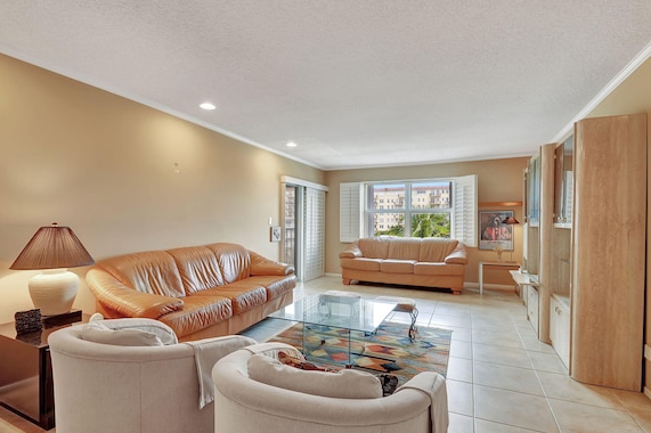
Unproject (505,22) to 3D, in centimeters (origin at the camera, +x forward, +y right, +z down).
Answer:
(203, 111, -120)

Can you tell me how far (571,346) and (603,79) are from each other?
7.65 ft

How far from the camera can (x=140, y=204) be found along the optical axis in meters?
3.39

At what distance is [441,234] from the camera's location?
22.2 feet

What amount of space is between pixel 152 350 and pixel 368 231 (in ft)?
20.5

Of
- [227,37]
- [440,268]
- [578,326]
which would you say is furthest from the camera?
[440,268]

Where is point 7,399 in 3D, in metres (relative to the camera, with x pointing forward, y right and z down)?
(2.15, -2.13, 1.22)

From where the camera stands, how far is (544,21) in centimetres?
201

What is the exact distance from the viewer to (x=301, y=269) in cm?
657

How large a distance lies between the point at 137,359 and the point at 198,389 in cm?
30

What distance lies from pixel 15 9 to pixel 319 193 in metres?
5.69

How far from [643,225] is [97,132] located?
14.9ft

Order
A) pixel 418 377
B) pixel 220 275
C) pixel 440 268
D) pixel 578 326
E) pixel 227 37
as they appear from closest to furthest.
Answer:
pixel 418 377
pixel 227 37
pixel 578 326
pixel 220 275
pixel 440 268

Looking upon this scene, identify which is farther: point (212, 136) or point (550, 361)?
point (212, 136)

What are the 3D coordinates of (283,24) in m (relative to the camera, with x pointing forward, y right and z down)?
(2.06, -0.27, -1.21)

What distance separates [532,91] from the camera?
10.3 feet

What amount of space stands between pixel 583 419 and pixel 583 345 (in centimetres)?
68

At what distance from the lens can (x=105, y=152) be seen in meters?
3.04

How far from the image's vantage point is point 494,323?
407 centimetres

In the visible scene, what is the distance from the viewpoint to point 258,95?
322cm

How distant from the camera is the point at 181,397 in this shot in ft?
4.68

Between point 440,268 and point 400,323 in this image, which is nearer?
point 400,323
